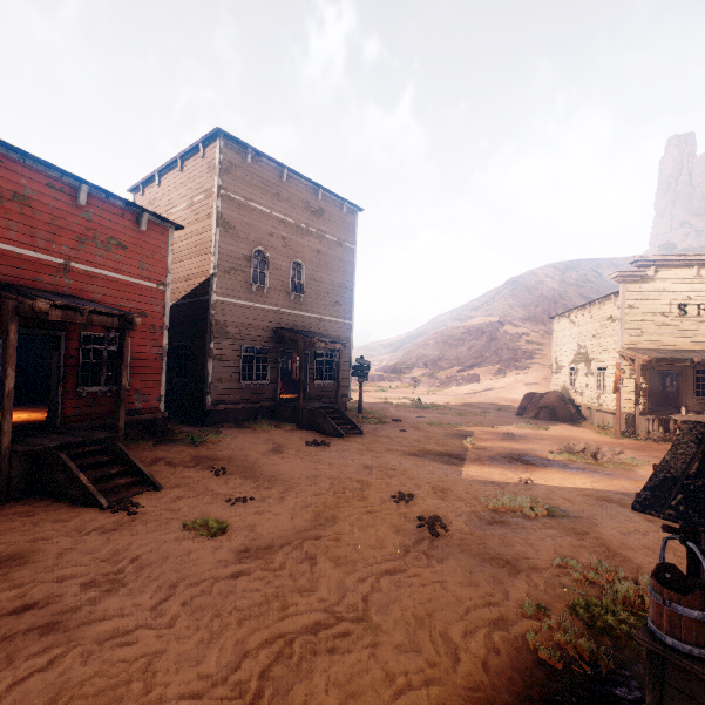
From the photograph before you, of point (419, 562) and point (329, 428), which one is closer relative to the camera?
point (419, 562)

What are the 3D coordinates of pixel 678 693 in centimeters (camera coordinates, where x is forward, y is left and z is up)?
(259, -232, -243)

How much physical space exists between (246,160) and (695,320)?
22.3 meters

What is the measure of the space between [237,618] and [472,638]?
238 cm

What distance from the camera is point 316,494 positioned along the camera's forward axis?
775 centimetres

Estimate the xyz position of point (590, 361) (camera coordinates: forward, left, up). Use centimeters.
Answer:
(2213, -1422, -58)

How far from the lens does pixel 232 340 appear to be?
1457cm

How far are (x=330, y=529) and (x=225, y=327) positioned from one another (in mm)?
10161

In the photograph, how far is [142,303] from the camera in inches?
452

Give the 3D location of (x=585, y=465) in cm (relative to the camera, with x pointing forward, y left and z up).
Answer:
(1103, -697, -337)

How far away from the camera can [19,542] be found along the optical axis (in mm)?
5338

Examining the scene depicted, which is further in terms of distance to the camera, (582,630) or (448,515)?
(448,515)

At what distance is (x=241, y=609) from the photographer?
401cm

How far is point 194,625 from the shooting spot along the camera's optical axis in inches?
147

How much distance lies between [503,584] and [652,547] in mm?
3216

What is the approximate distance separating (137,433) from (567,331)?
26.3m

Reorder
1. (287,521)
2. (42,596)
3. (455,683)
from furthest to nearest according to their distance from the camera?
(287,521) → (42,596) → (455,683)

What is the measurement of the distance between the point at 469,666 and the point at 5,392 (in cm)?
826

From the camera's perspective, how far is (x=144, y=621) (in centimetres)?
379

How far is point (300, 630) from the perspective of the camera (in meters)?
3.74

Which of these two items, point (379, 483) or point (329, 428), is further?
point (329, 428)

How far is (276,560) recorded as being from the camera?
16.4 feet

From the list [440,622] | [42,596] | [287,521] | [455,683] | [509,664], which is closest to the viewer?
[455,683]
